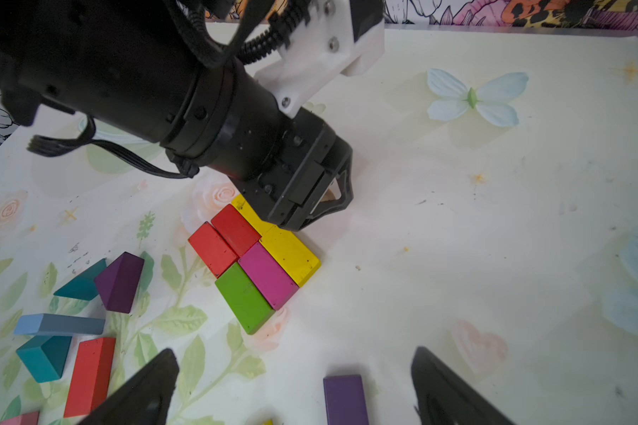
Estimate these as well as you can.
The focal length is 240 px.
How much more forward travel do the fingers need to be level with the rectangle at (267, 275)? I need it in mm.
Around 121 mm to go.
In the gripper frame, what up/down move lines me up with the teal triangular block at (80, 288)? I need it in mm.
It's 88 mm down in the gripper's frame.
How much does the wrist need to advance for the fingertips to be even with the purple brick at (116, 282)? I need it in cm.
13.2 cm from the fingertips.
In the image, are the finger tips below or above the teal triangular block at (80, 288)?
In the image, the finger tips are below the teal triangular block at (80, 288).
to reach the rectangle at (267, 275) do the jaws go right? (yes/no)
no
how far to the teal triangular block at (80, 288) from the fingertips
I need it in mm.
approx 284 mm
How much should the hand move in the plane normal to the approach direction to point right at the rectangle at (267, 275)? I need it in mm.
To center the rectangle at (267, 275) on the tool axis, the gripper moves 26 mm left and 57 mm down.
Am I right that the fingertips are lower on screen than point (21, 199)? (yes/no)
Yes.
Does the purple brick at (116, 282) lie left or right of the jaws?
Looks like left.
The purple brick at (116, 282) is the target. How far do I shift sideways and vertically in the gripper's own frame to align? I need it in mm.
It's 187 mm left and 76 mm down in the gripper's frame.
